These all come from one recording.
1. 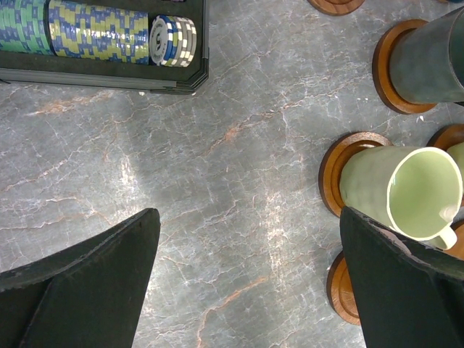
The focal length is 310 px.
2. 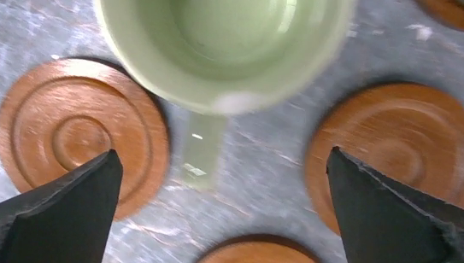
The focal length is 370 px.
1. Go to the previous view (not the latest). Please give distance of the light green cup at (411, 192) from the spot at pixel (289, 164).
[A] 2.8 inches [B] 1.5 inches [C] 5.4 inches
[C]
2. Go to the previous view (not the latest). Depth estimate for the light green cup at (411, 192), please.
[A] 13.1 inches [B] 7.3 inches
[A]
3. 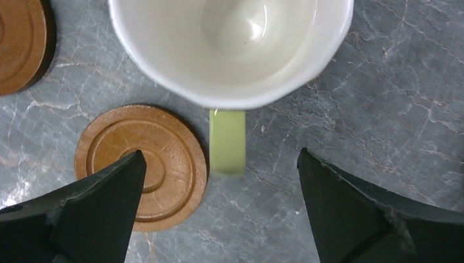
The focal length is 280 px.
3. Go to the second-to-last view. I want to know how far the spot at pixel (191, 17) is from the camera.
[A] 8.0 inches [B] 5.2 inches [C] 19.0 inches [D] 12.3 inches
[A]
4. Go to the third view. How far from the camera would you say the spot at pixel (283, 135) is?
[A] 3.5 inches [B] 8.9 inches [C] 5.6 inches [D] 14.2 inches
[B]
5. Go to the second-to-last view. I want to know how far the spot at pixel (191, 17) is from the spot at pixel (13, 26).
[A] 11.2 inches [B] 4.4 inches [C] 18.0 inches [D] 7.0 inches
[B]
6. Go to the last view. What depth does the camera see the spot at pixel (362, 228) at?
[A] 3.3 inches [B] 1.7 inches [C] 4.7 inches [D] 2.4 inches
[A]
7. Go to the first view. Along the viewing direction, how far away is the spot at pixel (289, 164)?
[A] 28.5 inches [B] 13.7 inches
[B]
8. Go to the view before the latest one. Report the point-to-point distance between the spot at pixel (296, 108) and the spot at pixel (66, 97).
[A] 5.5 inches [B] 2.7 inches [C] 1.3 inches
[A]
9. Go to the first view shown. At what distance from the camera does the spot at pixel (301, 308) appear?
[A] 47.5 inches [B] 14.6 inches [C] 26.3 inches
[B]
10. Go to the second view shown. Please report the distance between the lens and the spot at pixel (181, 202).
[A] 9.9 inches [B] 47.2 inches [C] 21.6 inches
[A]
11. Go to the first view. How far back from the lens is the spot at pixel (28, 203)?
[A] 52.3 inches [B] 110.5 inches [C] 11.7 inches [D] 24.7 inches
[C]
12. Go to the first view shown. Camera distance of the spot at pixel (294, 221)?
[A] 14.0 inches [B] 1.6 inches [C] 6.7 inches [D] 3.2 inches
[A]
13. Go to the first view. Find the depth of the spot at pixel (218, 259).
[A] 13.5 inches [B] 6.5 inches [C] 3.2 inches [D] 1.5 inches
[A]
